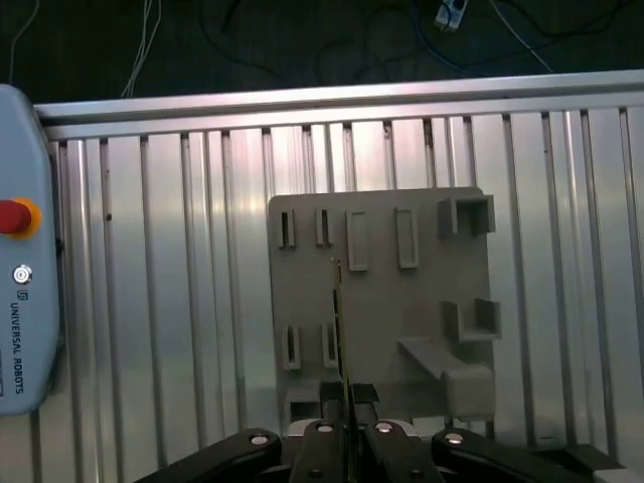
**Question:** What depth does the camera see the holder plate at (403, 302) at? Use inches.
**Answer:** ~14.8 inches

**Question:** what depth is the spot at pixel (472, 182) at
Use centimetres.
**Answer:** ~39.2 centimetres

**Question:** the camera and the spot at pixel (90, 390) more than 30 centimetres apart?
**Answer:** yes

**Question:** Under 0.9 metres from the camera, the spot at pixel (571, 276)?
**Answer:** yes

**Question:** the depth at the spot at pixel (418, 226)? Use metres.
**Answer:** ~0.380 metres

